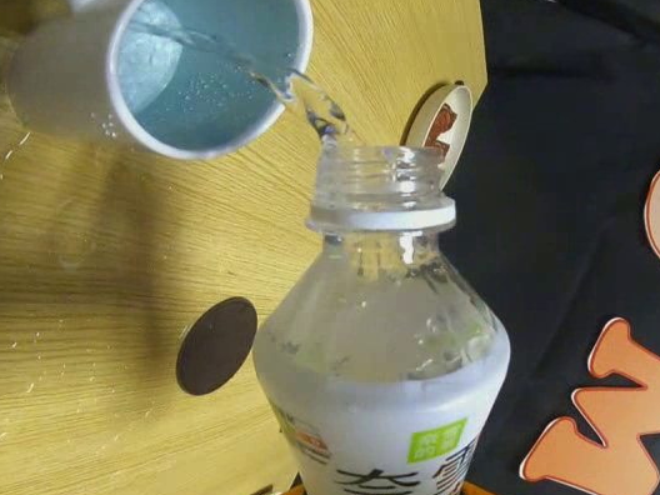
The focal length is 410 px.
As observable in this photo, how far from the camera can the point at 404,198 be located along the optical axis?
3.14 inches

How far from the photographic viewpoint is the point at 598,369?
545 mm

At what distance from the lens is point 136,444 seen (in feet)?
0.972

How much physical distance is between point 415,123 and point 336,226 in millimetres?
470

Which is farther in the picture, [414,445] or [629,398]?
[629,398]

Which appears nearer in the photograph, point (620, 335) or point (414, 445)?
point (414, 445)

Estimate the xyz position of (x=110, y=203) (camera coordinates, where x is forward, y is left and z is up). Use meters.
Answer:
(0.214, 0.128, 0.035)

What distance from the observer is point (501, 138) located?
0.733 metres

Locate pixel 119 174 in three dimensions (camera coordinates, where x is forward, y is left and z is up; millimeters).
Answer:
(211, 121, 53)

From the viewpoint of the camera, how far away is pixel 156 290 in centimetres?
27.4

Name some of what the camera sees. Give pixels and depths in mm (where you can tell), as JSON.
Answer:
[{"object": "black booth wall", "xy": [639, 164], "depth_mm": 627}, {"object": "clear uncapped bottle", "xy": [383, 353]}, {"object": "small dark round disc", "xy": [216, 344], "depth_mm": 358}, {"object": "white cup", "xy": [164, 59]}, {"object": "thin clear stream", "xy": [276, 78]}, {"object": "round coaster", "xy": [441, 121]}]

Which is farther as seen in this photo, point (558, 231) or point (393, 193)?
point (558, 231)

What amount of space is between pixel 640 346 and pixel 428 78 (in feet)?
1.964

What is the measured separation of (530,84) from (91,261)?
88.6 cm

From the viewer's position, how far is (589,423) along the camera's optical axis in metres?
0.521

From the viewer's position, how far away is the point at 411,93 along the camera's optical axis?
1.608 ft

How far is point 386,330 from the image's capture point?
0.078 meters

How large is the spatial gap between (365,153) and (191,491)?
0.519 metres
